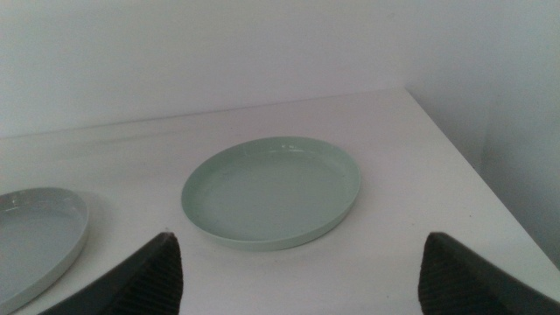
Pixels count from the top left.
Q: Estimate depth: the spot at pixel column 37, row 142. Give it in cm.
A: 60.5 centimeters
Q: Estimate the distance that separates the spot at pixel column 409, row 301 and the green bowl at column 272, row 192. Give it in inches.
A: 7.0 inches
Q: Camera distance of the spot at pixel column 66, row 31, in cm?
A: 56.8 centimeters
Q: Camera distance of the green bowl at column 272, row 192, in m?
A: 0.426 meters
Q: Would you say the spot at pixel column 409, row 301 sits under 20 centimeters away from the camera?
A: no
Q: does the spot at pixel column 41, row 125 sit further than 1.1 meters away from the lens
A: no
